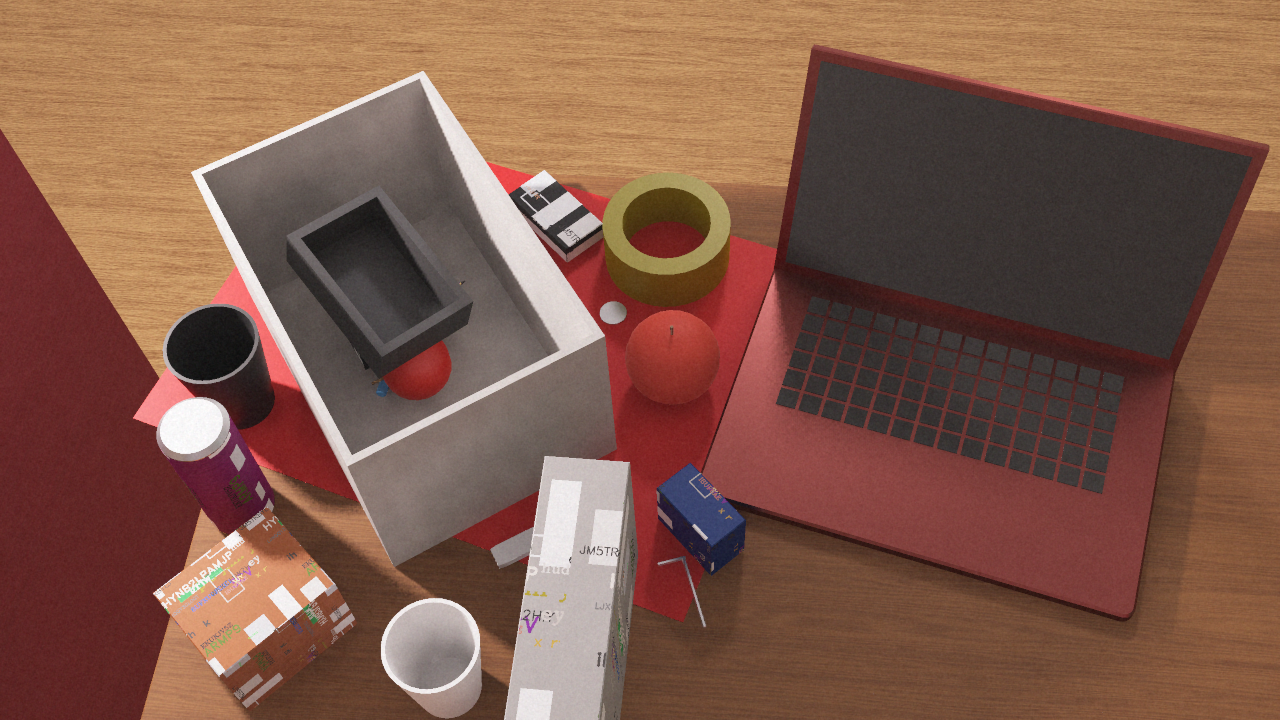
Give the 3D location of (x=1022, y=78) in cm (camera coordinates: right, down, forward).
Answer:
(65.4, -48.1, 237.2)

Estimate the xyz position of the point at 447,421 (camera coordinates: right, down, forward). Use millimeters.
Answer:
(-133, 43, 959)

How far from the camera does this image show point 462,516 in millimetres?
1076

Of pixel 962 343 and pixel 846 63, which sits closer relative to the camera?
pixel 846 63

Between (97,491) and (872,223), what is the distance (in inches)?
37.25

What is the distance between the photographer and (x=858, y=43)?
95.62 inches

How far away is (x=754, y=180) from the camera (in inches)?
89.60

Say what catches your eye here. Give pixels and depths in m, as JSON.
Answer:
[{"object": "can", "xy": [214, 462], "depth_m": 1.001}, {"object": "tray", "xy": [378, 280], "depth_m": 1.126}]

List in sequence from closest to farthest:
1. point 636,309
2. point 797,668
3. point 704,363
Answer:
point 797,668 < point 704,363 < point 636,309

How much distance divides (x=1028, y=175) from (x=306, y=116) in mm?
1598

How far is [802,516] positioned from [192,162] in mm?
1604

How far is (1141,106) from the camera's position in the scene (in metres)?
2.33

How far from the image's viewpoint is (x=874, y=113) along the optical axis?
3.562 ft

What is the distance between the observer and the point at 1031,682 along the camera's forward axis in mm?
1015

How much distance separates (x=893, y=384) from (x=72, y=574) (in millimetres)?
940

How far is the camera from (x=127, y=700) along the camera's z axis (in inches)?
66.14

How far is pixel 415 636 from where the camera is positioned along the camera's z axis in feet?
3.27

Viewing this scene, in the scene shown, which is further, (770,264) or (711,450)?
(770,264)
